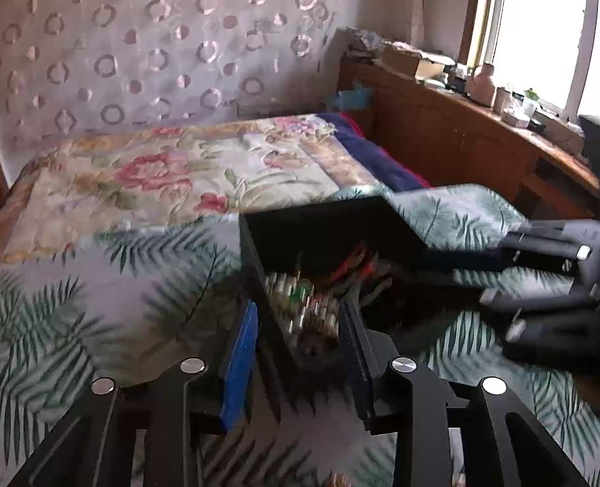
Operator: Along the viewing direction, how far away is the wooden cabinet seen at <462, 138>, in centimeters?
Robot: About 128.6 cm.
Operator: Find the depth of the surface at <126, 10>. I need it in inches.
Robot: Somewhere near 45.2 in.
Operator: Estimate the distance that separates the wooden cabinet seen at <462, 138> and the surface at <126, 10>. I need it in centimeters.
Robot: Close to 198.9 cm.
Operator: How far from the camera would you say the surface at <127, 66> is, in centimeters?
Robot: The camera is 138.1 cm from the surface at <127, 66>.
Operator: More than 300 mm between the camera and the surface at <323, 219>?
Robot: no
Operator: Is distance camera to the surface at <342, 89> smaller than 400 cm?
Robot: yes
